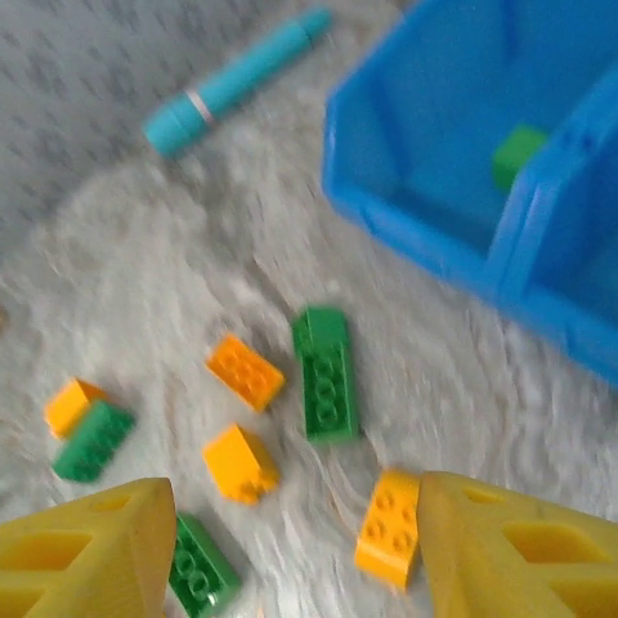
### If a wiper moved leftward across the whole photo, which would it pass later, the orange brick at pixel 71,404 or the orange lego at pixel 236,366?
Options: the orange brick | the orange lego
the orange brick

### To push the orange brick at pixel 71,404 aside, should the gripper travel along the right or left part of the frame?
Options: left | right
left

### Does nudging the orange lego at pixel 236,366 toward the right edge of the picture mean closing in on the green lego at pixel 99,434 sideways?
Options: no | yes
no

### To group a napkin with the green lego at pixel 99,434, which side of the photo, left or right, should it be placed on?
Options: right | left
left

